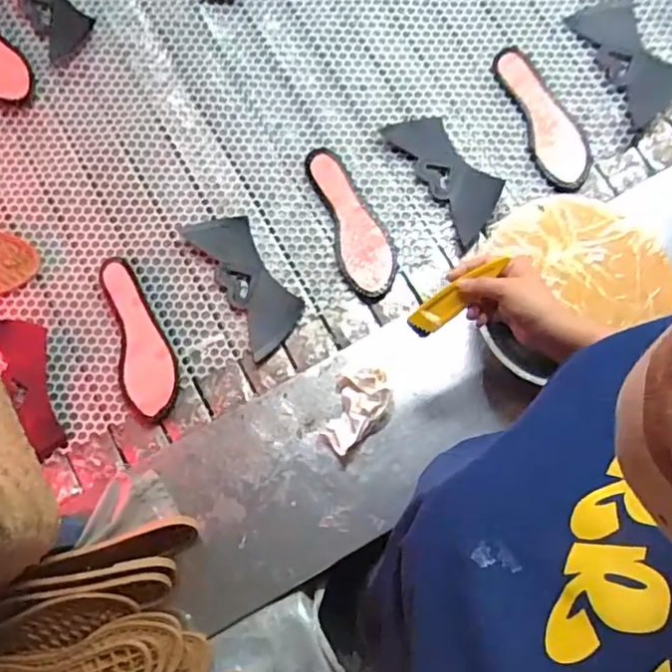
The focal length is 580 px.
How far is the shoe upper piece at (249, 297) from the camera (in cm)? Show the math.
Endpoints: (188, 224), (267, 359)
Actual size ≈ 22.1 cm
Size in the image = √((267 − 188)² + (359 − 224)²) = 156 px
Depth = focal length × actual size ÷ size in the image = 580 × 22.1 ÷ 156 = 82.2 cm
